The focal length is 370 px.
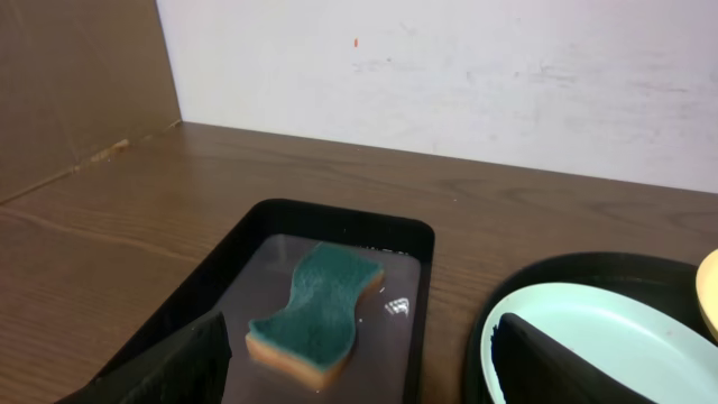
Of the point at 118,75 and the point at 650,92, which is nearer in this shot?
the point at 650,92

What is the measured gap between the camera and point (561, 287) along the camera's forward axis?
1.026 feet

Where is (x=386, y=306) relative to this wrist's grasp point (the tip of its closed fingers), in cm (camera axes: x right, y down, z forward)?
(2.2, 5.8, 22.6)

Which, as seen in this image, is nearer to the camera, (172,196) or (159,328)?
(159,328)

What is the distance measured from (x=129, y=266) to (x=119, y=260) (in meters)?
0.016

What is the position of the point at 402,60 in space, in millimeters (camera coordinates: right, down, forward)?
(60, -213, 542)

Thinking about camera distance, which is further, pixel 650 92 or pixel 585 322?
pixel 650 92

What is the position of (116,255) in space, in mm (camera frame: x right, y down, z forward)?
(-252, 54, 370)

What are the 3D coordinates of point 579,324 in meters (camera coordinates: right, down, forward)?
(0.181, 0.102, 0.301)

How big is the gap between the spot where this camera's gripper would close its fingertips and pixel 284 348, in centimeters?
17.2

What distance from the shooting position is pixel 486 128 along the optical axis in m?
0.561

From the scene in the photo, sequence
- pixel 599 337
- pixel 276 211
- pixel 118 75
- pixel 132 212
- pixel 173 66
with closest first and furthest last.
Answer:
pixel 599 337, pixel 276 211, pixel 132 212, pixel 118 75, pixel 173 66

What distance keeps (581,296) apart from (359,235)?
21.0cm

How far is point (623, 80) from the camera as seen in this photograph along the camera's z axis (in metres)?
0.485

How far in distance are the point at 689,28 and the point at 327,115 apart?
49.9 cm

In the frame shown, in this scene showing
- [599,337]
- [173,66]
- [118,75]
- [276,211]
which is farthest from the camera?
[173,66]

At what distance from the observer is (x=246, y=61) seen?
0.609 meters

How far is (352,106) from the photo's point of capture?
1.966 ft

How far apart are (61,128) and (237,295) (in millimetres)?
397

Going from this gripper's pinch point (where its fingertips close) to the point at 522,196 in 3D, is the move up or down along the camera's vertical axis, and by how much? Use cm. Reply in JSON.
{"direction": "up", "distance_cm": 4.2}

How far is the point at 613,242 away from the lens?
41.3cm

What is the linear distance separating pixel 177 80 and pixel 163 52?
5.1cm

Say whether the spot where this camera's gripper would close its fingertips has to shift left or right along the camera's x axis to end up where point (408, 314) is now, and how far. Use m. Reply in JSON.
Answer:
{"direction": "right", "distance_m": 0.041}

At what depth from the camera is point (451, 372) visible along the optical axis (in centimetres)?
27.0

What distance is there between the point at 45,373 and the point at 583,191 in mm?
616

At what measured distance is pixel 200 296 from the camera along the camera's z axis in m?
0.297

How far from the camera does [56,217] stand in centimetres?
42.3
